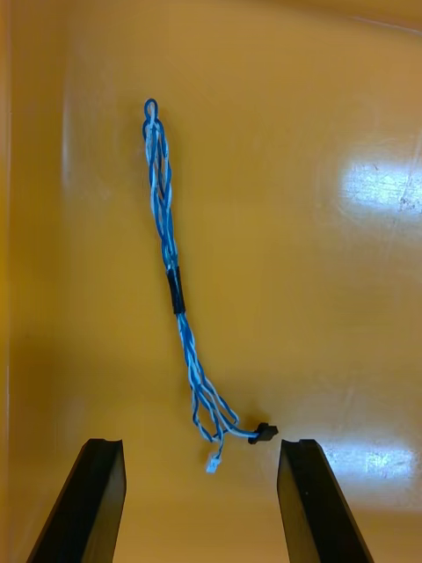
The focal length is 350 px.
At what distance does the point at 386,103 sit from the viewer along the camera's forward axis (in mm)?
131

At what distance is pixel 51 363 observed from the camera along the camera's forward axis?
147 mm

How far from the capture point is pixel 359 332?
6.06 inches

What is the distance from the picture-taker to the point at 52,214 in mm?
132

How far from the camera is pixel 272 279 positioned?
0.145 m

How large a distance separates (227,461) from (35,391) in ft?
0.308

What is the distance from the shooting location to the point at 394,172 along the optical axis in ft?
0.452

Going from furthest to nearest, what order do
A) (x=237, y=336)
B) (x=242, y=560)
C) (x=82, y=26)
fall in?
(x=242, y=560)
(x=237, y=336)
(x=82, y=26)

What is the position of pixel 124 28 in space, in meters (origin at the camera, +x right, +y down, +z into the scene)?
(-0.027, -0.088, 0.119)

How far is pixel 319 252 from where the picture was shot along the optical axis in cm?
14.4

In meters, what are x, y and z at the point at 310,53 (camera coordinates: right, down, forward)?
(0.039, -0.083, 0.125)

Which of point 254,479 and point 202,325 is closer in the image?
point 202,325

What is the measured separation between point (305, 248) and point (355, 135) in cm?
4.7

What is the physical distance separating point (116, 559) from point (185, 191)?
0.612ft

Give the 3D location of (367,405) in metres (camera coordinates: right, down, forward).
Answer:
(0.078, 0.059, 0.163)

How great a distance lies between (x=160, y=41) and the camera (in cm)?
12.1

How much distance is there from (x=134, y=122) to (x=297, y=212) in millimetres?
71

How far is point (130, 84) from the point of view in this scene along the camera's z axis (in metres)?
0.123

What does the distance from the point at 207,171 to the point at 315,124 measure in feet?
0.147

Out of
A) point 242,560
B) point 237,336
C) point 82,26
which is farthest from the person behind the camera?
point 242,560

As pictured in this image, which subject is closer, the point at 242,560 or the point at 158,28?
the point at 158,28

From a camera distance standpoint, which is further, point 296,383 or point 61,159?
point 296,383

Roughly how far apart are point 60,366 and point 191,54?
133 mm
